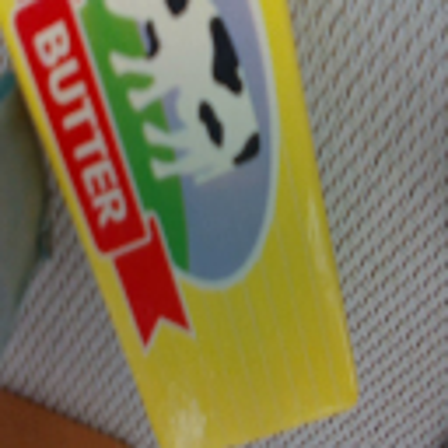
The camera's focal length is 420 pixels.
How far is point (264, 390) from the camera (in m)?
0.07
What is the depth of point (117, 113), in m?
0.06
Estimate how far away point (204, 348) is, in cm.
6.9
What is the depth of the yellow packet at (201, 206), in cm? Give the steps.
True size ~ 3.6 cm
Edges: (78, 230), (315, 185)
Size in pixels = sqrt((315 - 78)**2 + (230 - 185)**2) = 241 px
Distance = focal length * true size / size in pixels = 420 * 3.6 / 241 = 6.3 cm
